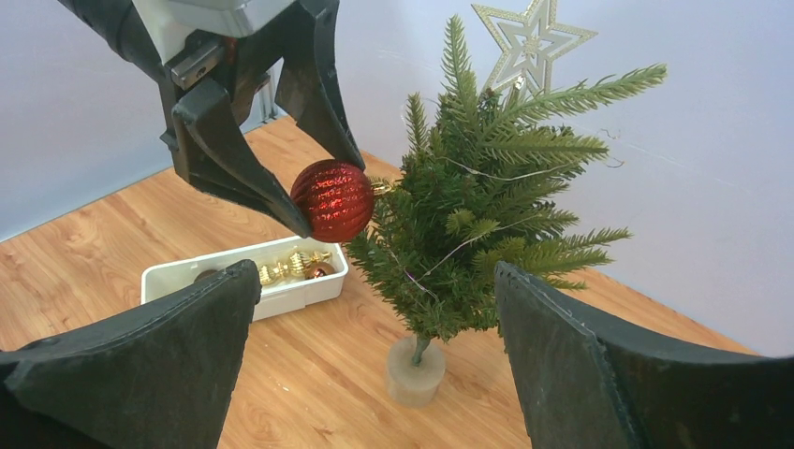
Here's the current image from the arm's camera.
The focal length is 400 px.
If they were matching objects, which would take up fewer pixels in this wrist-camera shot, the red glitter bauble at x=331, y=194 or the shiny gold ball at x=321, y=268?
the shiny gold ball
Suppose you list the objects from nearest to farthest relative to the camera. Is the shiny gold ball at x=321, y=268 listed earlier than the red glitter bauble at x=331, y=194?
no
